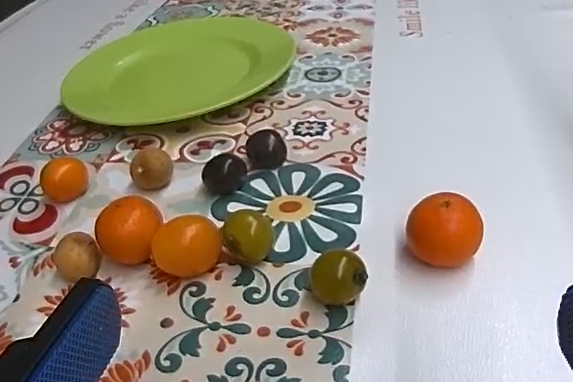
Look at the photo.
Operator: To guide a person at the camera from the green round fruit at (339, 274) to the smaller orange at (184, 243), do I say go right or left?
Robot: left
Operator: Taking error as where the robot ended minus where it should be, in image x increasing rightward: if it should be at the smaller orange at (184, 243) but ended at the orange fruit at (444, 227), is the error negative or positive?
Robot: positive
Operator: Would panning the wrist camera slightly left bring the plate at (189, 67) nearer the image centre?
Robot: yes
Operator: After releasing the orange fruit at (444, 227), which way in the camera image should the wrist move to get to the green round fruit at (339, 274), right or left?
Robot: left
